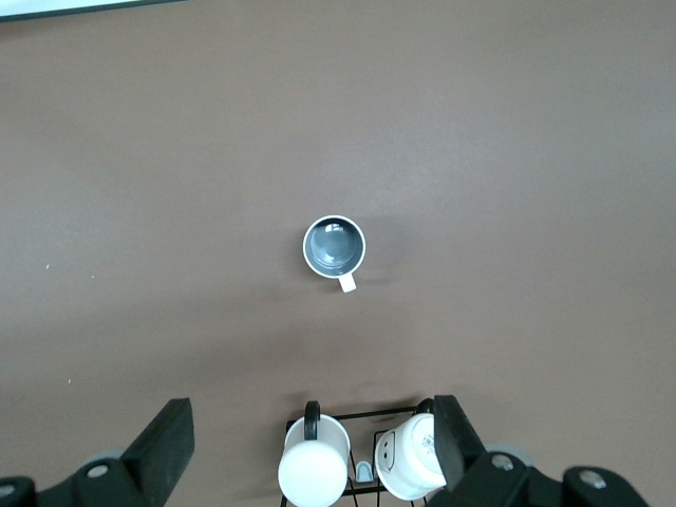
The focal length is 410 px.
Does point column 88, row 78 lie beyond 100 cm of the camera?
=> No
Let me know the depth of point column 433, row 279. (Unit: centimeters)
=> 63.6 cm
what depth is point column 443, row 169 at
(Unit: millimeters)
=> 620 mm
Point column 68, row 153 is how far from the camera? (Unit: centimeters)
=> 61.6 cm
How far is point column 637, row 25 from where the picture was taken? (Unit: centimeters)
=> 60.1 cm
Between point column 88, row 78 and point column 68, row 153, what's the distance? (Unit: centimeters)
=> 11.6 cm
